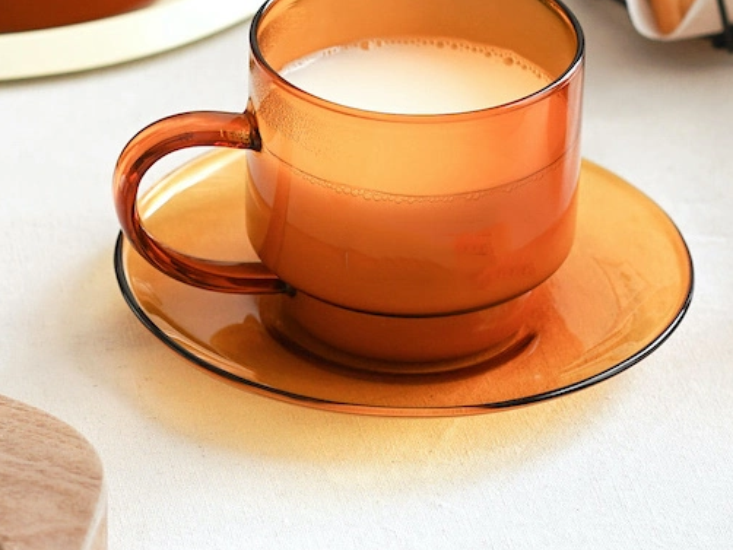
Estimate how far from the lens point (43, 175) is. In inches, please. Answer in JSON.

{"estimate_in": 28.2}

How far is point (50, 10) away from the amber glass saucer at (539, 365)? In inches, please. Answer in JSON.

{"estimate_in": 8.0}

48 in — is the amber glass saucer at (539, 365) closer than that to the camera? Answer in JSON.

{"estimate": true}

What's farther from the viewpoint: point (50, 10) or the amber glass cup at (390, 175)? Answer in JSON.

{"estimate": "point (50, 10)"}

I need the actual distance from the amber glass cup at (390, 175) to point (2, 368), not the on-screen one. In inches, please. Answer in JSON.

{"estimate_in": 4.6}

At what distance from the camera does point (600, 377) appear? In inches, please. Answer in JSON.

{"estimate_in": 24.1}

